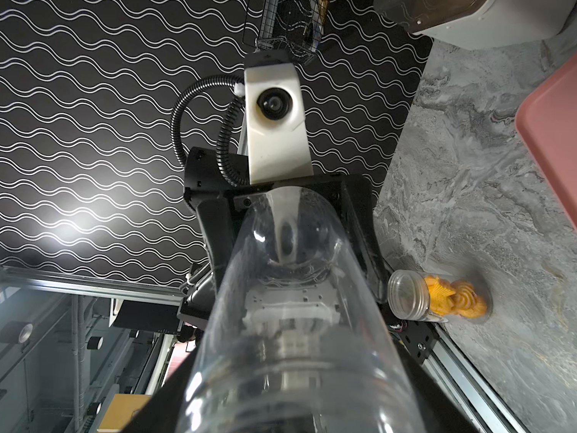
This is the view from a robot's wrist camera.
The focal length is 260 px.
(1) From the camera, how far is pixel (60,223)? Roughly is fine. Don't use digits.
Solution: sixty-eight centimetres
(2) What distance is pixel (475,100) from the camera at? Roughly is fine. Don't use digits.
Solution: forty-four centimetres
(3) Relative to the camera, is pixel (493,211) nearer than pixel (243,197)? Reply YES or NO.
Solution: NO
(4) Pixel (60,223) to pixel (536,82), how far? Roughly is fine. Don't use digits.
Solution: one hundred centimetres
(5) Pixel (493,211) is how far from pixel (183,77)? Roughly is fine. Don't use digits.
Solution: sixty-six centimetres
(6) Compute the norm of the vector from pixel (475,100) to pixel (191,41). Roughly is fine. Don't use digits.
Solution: fifty-nine centimetres
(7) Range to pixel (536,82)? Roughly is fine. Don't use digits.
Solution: thirty-four centimetres
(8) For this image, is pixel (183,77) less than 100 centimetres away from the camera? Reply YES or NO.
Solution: YES
